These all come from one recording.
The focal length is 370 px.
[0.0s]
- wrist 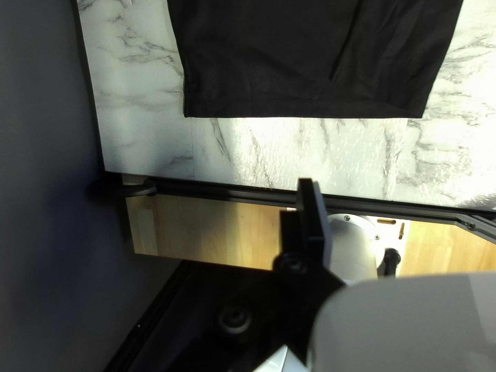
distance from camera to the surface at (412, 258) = 575mm
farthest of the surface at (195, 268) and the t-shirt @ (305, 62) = the surface at (195, 268)
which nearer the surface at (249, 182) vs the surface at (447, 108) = the surface at (447, 108)
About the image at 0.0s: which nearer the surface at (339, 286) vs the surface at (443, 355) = the surface at (443, 355)
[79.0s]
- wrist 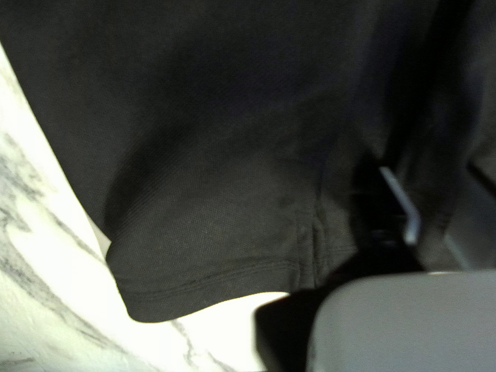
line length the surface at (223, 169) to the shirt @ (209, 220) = 23mm
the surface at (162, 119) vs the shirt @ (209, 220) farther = the shirt @ (209, 220)
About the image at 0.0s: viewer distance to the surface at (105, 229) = 677mm
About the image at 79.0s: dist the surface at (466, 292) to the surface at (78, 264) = 172mm
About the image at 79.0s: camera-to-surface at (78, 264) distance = 187mm
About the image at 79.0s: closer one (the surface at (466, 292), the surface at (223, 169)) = the surface at (466, 292)
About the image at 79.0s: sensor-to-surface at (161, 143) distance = 130mm
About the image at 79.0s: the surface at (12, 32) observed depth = 110mm
